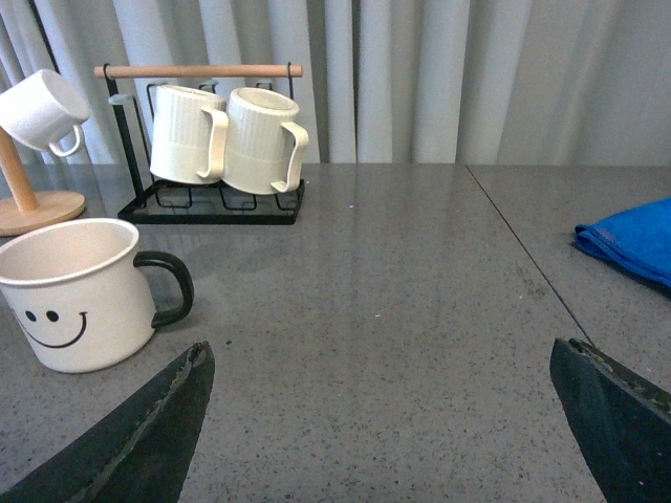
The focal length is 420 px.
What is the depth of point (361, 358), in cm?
31.7
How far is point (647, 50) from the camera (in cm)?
65.3
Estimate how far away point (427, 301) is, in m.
0.380
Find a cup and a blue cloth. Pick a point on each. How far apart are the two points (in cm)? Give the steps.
Cup: pixel (80, 293), depth ≈ 26.8 cm
Blue cloth: pixel (630, 241), depth ≈ 42.5 cm
Gap in the image plane ≈ 47.0 cm
Depth gap = 42.5 - 26.8 = 15.7 cm
Distance = √(gap in the image plane² + depth gap²) = √(47.0² + 15.7²) = 49.6 cm
